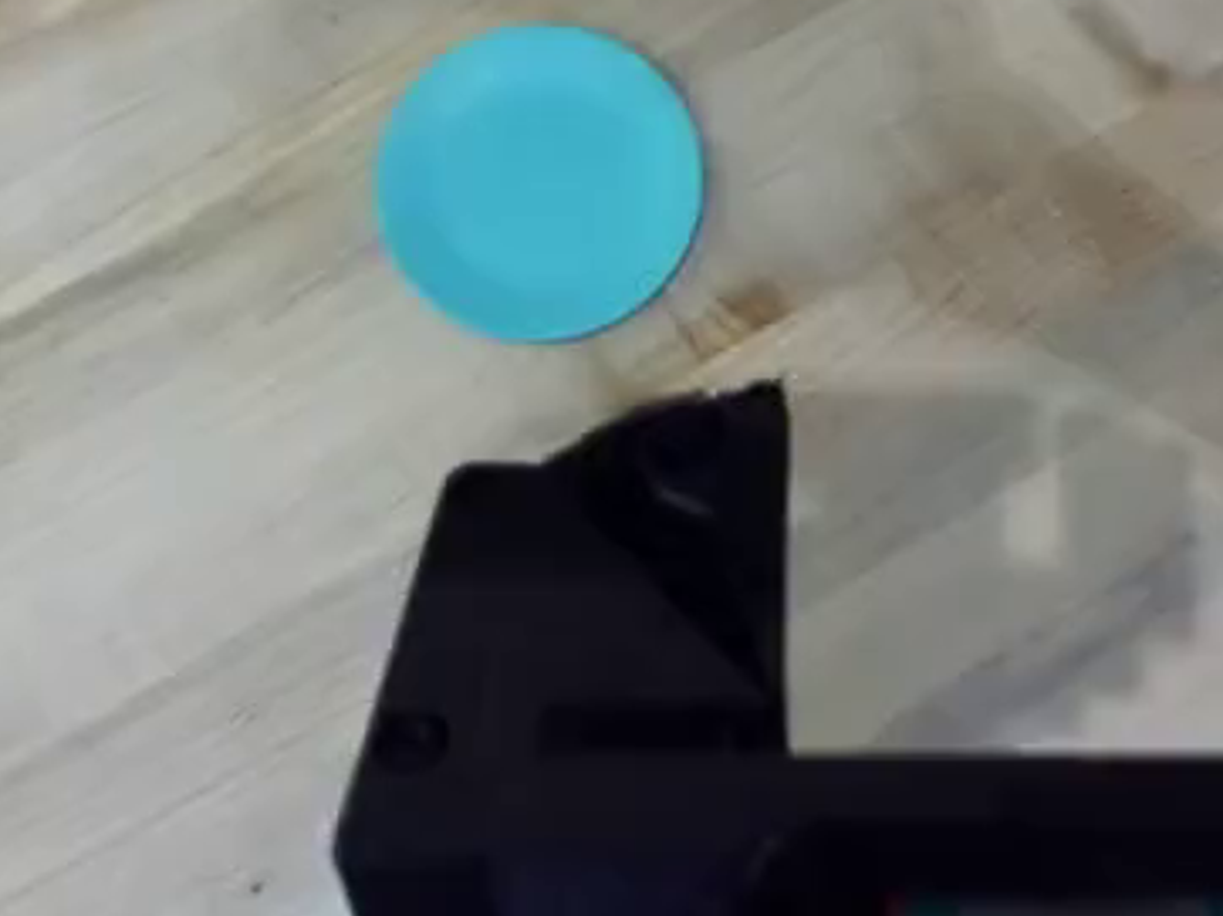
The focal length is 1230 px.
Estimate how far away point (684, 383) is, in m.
0.433
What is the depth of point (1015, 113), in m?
0.451
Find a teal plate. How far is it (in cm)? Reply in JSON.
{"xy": [542, 184], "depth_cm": 43.7}
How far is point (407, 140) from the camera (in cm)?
43.6
